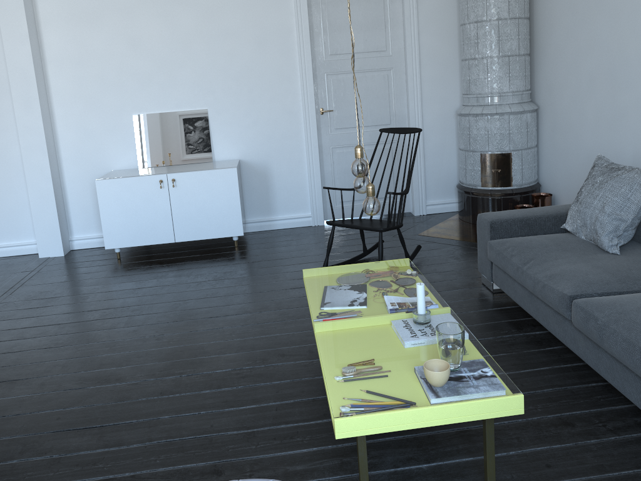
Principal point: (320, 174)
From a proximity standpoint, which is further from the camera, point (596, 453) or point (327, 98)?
point (327, 98)

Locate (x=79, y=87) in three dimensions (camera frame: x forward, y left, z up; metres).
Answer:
(5.10, 2.23, 0.81)

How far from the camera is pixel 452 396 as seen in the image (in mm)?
10261

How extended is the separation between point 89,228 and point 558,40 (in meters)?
4.57

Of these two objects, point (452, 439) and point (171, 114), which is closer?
point (452, 439)

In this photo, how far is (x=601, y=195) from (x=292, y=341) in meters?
1.91

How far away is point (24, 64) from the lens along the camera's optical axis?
4.83 metres

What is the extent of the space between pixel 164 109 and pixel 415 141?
2446 millimetres

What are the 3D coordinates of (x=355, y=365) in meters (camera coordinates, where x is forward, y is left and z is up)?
(9.79, -0.63, -3.38)

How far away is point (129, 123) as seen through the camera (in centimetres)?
519

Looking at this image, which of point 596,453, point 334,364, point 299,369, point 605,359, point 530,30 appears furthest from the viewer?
point 334,364

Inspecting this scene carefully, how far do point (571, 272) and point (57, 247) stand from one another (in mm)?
4384

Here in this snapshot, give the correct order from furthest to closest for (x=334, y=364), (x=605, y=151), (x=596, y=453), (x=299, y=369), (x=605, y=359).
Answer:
(x=334, y=364), (x=605, y=151), (x=299, y=369), (x=605, y=359), (x=596, y=453)

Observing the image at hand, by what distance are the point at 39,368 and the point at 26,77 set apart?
286cm

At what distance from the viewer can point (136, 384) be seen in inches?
108

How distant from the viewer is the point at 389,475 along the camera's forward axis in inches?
78.2

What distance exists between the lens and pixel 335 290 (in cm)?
974

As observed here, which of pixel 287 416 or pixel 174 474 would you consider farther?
pixel 287 416

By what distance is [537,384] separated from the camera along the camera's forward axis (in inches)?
97.5

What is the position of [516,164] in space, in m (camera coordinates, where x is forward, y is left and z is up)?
(4.91, -1.74, 0.09)

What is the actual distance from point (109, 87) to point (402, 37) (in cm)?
283

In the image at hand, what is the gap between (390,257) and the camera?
14.3 ft

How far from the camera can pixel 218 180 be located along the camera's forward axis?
15.8 ft
